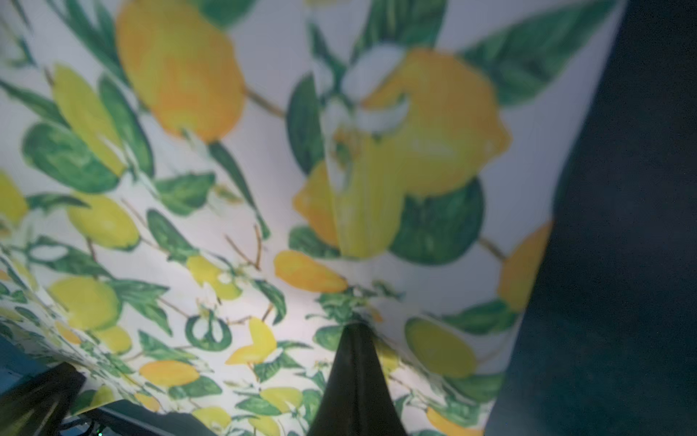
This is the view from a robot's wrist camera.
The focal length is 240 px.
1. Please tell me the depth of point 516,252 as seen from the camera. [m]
0.065 metres
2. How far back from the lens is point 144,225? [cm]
8.7 centimetres
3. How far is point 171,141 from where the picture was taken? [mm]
66 millimetres
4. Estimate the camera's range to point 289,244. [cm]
8.1 centimetres
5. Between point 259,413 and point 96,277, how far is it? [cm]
11.9 centimetres
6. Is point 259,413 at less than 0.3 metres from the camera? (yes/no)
Yes
